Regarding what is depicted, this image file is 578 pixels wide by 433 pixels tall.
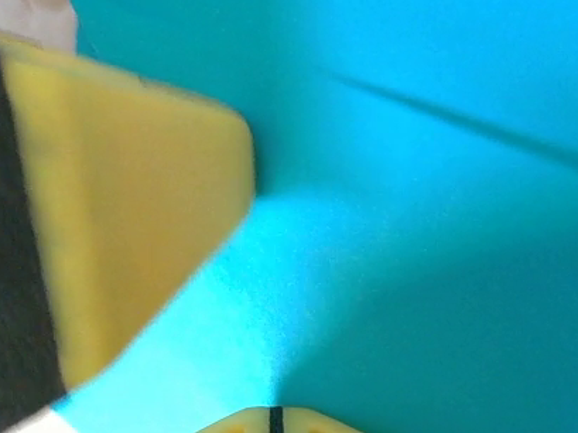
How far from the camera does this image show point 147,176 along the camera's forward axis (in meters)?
0.06

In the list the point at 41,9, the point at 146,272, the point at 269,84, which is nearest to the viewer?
the point at 146,272

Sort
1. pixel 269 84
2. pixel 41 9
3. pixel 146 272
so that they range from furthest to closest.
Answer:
pixel 41 9 → pixel 269 84 → pixel 146 272

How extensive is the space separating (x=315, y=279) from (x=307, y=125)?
2.3 centimetres

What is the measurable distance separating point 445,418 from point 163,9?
0.247 ft

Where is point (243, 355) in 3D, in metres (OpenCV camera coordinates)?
(-0.008, 0.024, 0.096)

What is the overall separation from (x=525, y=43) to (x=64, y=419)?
0.13 metres

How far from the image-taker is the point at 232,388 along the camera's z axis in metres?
0.10

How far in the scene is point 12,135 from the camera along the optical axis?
0.05m

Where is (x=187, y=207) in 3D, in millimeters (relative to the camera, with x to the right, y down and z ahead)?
(-12, -1, 67)

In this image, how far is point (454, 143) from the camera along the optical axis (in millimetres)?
69

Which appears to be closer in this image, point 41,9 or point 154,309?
point 154,309

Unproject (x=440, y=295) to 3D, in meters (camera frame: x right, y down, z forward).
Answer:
(0.020, 0.010, 0.074)

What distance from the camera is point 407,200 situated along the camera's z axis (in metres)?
0.07

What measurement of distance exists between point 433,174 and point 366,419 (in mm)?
39

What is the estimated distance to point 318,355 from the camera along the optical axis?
0.285ft

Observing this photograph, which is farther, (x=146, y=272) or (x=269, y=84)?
(x=269, y=84)

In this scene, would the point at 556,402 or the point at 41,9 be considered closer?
the point at 556,402

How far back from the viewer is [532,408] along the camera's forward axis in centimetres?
7.1

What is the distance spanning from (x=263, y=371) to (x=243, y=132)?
4.1 centimetres

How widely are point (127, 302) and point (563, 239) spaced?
0.163 feet

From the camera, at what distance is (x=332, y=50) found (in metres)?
0.07

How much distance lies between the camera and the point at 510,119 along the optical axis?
6.5cm
